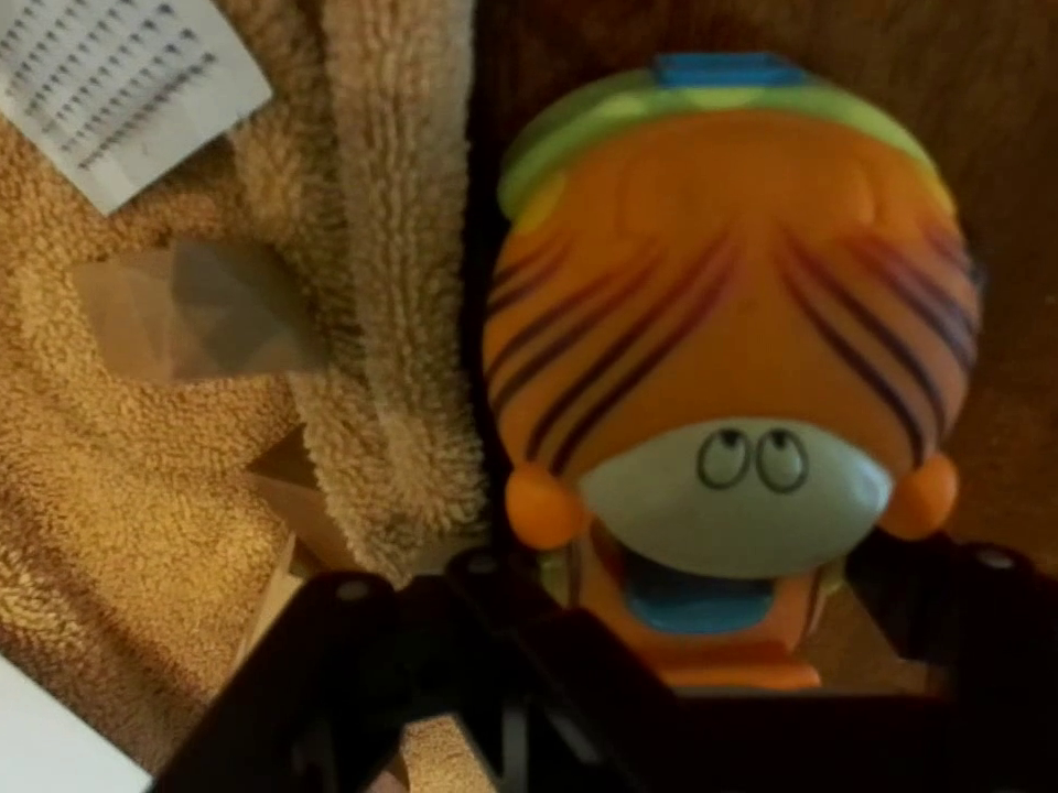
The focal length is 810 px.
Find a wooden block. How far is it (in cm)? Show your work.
Location: (195, 312)
Edges: (194, 240), (206, 378)
Apparent size = √((206 - 194)² + (378 - 240)²) = 139 px
True size ≈ 2.5 cm
Distance = focal length · true size / apparent size = 810 · 2.5 / 139 = 14.6 cm
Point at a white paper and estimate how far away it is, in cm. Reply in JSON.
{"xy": [121, 78], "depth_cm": 12.5}
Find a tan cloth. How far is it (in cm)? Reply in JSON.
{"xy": [38, 486], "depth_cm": 18.8}
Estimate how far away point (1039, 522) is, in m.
0.206
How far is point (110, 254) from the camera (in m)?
0.153
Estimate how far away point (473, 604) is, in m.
0.114
